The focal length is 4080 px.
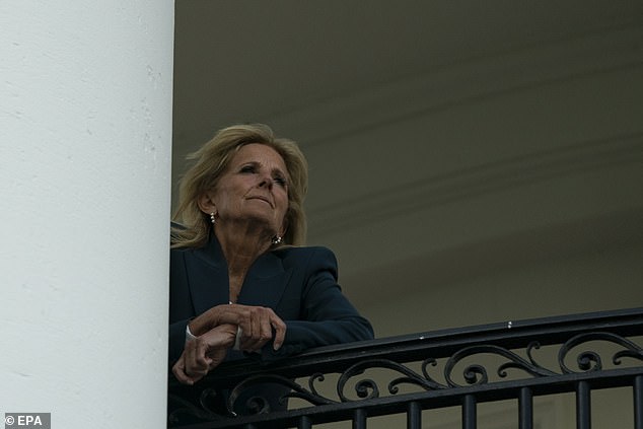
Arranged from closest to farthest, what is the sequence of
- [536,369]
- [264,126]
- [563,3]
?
[536,369]
[264,126]
[563,3]

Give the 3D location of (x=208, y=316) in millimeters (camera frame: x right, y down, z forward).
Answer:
(-261, 237, 9422)

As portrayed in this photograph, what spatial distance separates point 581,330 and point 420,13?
850 centimetres

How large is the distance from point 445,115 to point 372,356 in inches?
347

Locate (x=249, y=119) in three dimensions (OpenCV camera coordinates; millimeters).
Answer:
(-317, -423, 18094)

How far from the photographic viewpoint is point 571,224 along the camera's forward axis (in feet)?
58.9

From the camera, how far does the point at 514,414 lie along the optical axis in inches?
678

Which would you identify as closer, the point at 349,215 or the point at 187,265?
the point at 187,265

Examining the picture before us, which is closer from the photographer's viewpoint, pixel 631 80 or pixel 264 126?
pixel 264 126

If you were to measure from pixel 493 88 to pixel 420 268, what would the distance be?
0.92m

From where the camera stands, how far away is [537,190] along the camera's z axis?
1808 centimetres

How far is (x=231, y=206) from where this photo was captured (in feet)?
34.2

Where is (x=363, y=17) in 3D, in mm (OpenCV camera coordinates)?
(181, -848, 17578)

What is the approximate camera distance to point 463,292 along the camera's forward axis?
1833 centimetres

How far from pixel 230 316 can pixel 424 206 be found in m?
8.89

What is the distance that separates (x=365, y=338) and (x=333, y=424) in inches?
309

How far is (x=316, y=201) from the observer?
1827 centimetres

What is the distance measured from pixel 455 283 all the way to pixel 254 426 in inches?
356

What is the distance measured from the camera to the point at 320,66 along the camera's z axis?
1792 cm

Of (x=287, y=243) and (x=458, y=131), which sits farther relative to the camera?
(x=458, y=131)

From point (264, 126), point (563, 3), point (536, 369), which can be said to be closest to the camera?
point (536, 369)

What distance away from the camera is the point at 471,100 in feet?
59.2

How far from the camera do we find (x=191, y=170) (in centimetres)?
1076
